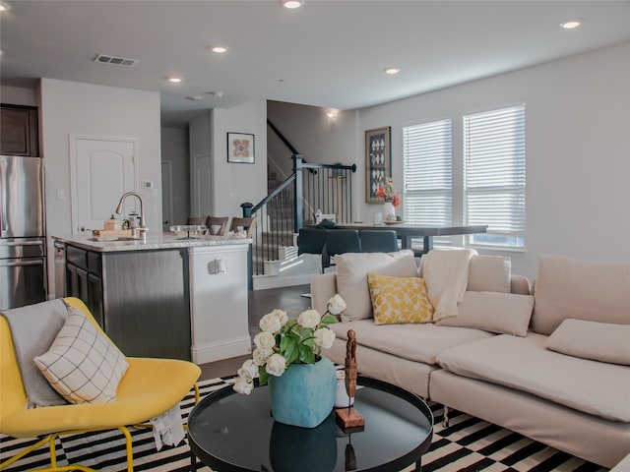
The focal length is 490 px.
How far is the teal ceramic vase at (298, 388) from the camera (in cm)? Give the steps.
Edge pixels: (303, 363), (303, 428)
True span ~ 21.8 cm
Span in the image = 428 - 363 = 65 px
Depth = focal length * true span / span in the image = 490 * 21.8 / 65 = 164.3 cm
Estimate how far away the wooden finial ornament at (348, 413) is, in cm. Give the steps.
Edge pixels: (348, 331), (358, 431)
True span ~ 35.0 cm
Span in the image = sqrt((358 - 348)**2 + (431 - 331)**2) = 100 px
Depth = focal length * true span / span in the image = 490 * 35.0 / 100 = 171.5 cm
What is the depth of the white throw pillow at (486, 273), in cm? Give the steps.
Edge pixels: (468, 273), (511, 273)
True span ~ 27.5 cm
Span in the image = 511 - 468 = 43 px
Depth = focal length * true span / span in the image = 490 * 27.5 / 43 = 313.4 cm
